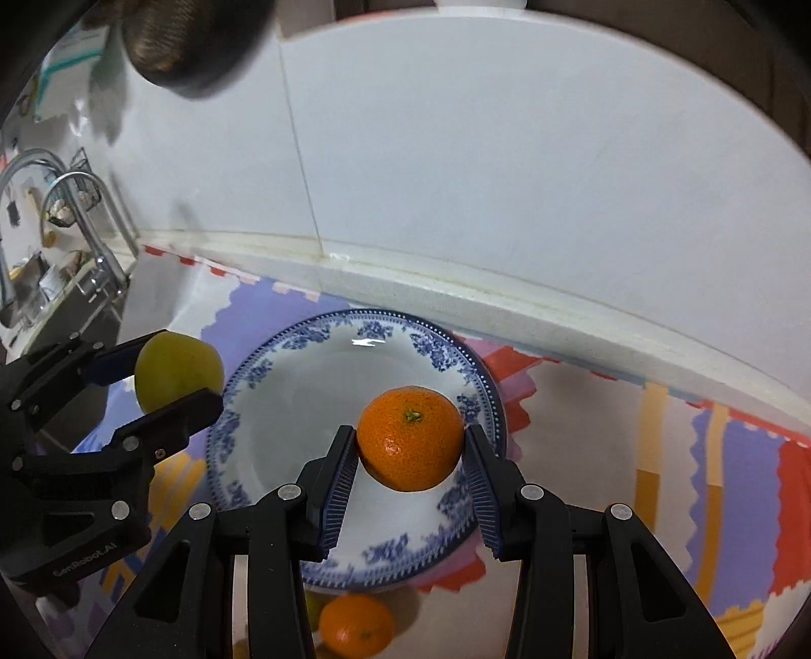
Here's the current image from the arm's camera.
Suppose the picture is mirrored left-to-right. Is the apple at (177,370) then to the left or right of the orange mandarin at (411,439)? -> right
In the camera image, which one lacks the other on its right side: the apple at (177,370) or the orange mandarin at (411,439)? -> the orange mandarin
